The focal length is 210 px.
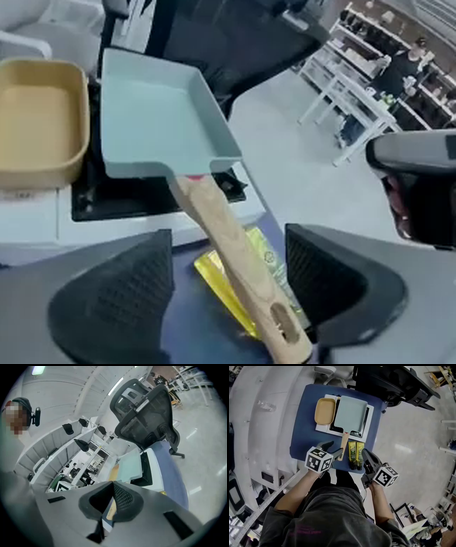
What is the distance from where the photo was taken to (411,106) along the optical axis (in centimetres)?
264.8

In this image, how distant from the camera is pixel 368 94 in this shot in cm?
197.2

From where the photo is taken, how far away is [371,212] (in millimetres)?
2165

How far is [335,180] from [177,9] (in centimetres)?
226.8

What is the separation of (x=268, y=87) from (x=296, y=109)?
510 mm

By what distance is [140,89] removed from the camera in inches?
11.12

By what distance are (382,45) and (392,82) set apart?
190.9 cm

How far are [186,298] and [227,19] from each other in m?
0.50

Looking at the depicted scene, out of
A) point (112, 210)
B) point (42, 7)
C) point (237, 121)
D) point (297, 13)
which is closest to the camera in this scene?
point (112, 210)

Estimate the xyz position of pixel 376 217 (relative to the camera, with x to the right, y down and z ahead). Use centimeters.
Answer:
(162.7, 47.1, 216.9)

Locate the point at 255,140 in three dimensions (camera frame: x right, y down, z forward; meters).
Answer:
(0.257, -0.383, 1.934)

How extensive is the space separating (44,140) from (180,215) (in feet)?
0.58

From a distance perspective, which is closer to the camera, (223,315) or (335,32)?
(223,315)

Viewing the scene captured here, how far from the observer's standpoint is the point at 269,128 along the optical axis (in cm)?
215.2

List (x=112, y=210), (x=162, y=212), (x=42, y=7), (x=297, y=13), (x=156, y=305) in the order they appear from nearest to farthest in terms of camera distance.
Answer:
1. (x=156, y=305)
2. (x=112, y=210)
3. (x=162, y=212)
4. (x=297, y=13)
5. (x=42, y=7)

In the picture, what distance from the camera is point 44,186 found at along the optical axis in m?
0.17

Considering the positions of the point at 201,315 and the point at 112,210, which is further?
the point at 201,315

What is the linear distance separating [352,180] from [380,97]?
99.9 centimetres

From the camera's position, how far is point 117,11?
0.46 meters

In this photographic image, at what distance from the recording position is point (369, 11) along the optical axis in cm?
280.1

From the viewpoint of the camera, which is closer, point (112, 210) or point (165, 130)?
point (112, 210)

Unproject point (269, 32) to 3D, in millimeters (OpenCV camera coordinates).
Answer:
(105, -352, 419)

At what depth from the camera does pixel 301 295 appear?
109mm
